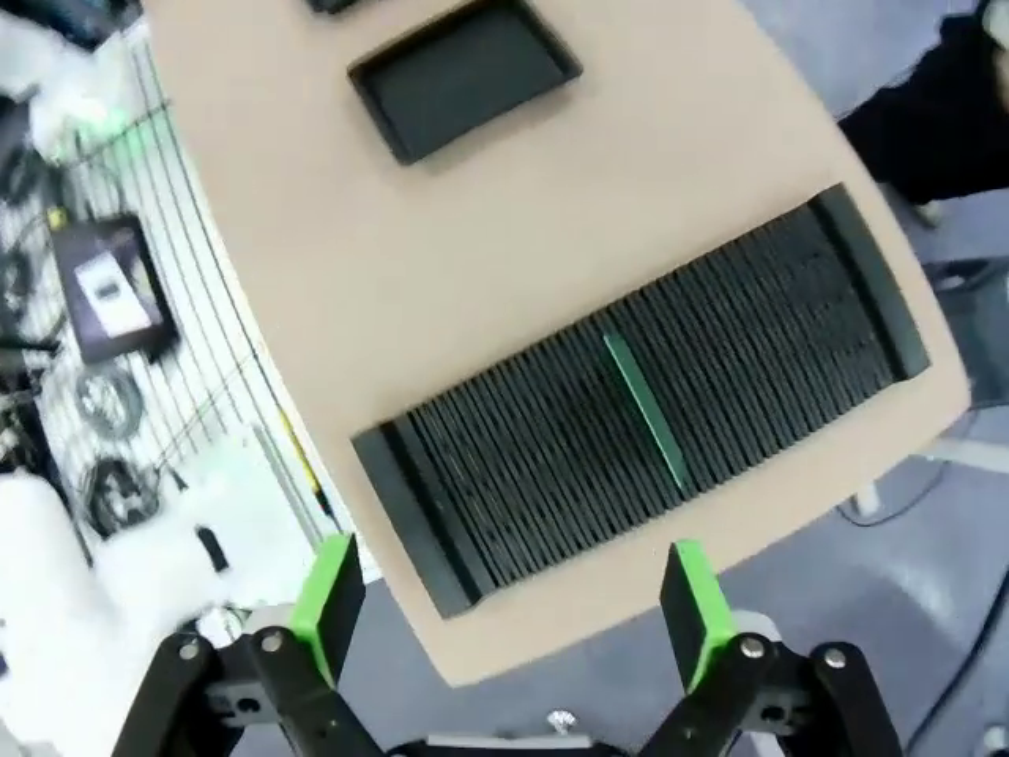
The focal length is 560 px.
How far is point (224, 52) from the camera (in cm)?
53.2
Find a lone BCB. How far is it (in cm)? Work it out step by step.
Position in the image: (647, 413)
Edge pixels: (610, 331), (688, 488)
Size in pixels = √((688 - 610)² + (488 - 331)²) = 175 px
Real size ≈ 14.5 cm
Distance = focal length × real size / size in pixels = 560 × 14.5 / 175 = 46.4 cm
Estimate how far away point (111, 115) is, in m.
0.70
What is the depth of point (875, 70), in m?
1.22
